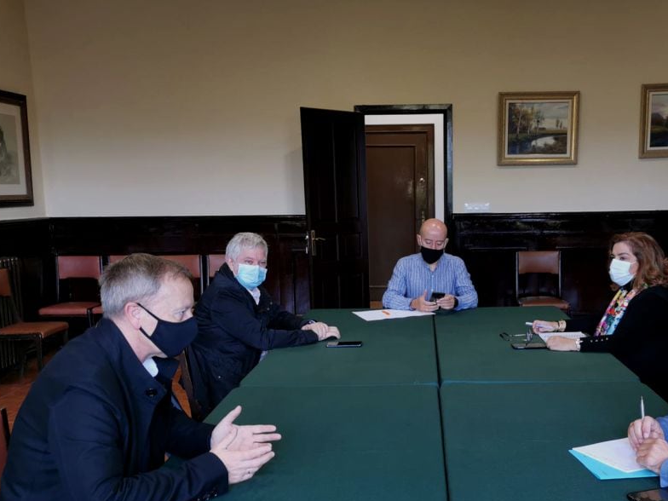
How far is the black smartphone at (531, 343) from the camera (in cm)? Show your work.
Edge pixels: (509, 343), (545, 341)
Real size across the view ~ 17.1 cm
Apparent size = sqrt((545 - 509)**2 + (343 - 341)**2) = 36 px
Focal length ~ 690 px
Distance from the camera = focal length * real size / apparent size = 690 * 17.1 / 36 = 327.8 cm
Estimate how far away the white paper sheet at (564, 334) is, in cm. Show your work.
Edge pixels: (539, 336), (585, 335)
Real size across the view ~ 23.7 cm
Apparent size = sqrt((585 - 539)**2 + (336 - 335)**2) = 46 px
Distance from the camera = focal length * real size / apparent size = 690 * 23.7 / 46 = 355.5 cm
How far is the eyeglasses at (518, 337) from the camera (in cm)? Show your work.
Edge pixels: (502, 339), (537, 336)
Real size across the view ~ 17.9 cm
Apparent size = sqrt((537 - 502)**2 + (339 - 336)**2) = 35 px
Distance from the camera = focal length * real size / apparent size = 690 * 17.9 / 35 = 352.9 cm
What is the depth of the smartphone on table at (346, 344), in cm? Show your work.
Edge pixels: (326, 344), (363, 344)
Real size across the view ~ 17.6 cm
Apparent size = 363 - 326 = 37 px
Distance from the camera = focal length * real size / apparent size = 690 * 17.6 / 37 = 328.2 cm
